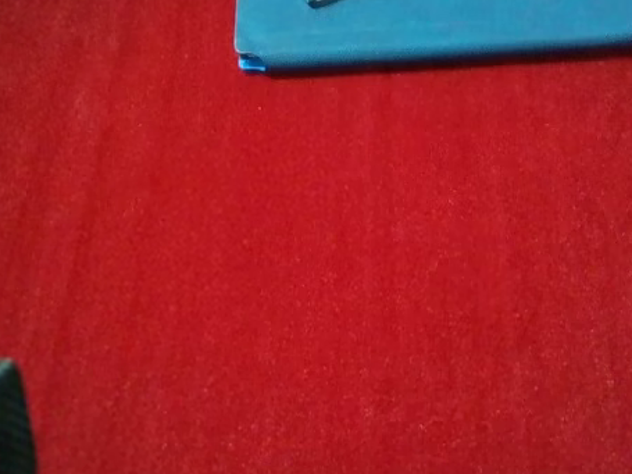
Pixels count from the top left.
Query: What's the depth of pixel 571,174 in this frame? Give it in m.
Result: Approximately 0.396 metres.
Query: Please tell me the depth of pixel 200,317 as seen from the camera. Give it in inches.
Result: The camera is 14.9 inches from pixel 200,317.
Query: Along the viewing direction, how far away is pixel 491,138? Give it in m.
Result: Somewhere near 0.410 metres.
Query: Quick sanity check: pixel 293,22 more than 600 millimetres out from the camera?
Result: nope
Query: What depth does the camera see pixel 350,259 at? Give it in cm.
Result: Close to 38.6 centimetres.
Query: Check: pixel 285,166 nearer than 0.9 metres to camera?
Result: yep
